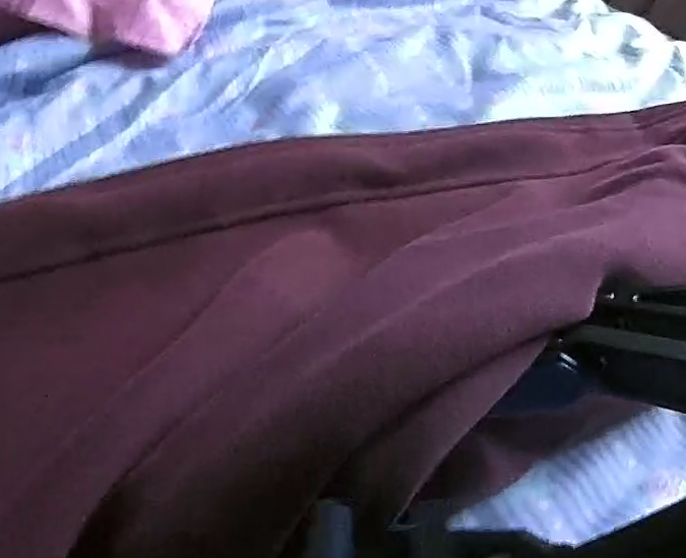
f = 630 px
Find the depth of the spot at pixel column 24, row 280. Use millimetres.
Approx. 229 millimetres.

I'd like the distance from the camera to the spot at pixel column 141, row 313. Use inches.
Approx. 9.1 inches.

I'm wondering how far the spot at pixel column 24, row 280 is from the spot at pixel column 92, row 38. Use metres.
Approx. 0.276 metres.

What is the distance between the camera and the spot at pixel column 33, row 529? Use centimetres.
Approx. 16.6 centimetres.

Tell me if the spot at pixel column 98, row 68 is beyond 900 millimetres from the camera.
No.

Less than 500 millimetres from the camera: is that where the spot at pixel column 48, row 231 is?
Yes.

